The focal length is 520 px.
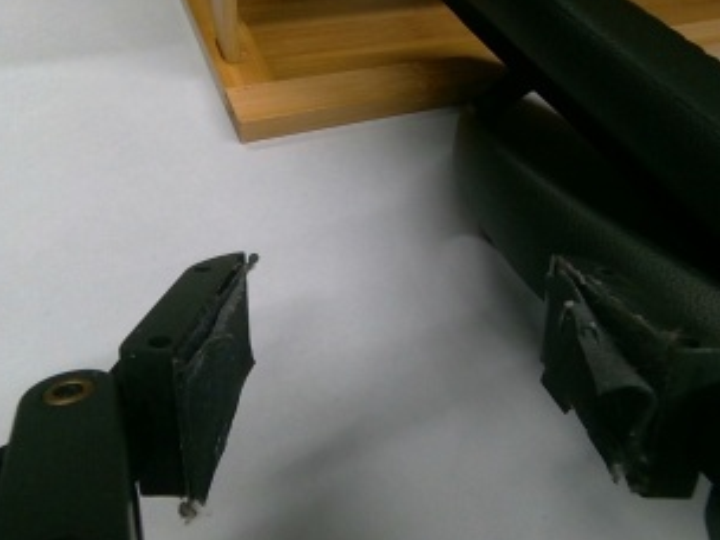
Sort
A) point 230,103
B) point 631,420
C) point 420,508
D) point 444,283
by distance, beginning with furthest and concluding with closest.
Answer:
point 230,103 > point 444,283 > point 420,508 > point 631,420

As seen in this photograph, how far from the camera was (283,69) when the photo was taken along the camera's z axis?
207 millimetres

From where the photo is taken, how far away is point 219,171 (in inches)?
7.02

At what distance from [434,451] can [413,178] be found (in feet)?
0.321

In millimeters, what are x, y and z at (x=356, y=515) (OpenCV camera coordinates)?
(-1, 58, 121)

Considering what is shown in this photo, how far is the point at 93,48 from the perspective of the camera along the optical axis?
0.686ft

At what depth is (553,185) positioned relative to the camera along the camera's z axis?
0.422 feet

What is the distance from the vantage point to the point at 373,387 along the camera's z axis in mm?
140

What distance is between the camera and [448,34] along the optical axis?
0.787 feet

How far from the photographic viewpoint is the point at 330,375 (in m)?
0.141

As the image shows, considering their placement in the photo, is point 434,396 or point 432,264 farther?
point 432,264

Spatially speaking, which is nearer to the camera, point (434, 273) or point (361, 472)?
point (361, 472)

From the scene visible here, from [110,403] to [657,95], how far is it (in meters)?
0.116

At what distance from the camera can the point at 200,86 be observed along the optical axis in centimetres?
20.3

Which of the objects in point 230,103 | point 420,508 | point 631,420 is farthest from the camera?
point 230,103

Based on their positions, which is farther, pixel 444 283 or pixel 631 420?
pixel 444 283

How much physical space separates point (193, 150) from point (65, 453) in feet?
0.474

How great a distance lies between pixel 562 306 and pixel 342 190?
103 mm

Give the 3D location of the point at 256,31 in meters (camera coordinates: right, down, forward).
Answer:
(-0.045, -0.104, 0.223)

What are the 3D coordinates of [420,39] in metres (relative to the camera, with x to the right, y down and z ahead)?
(0.028, -0.106, 0.235)

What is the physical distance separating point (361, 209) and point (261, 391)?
72 millimetres

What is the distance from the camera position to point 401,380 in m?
0.142
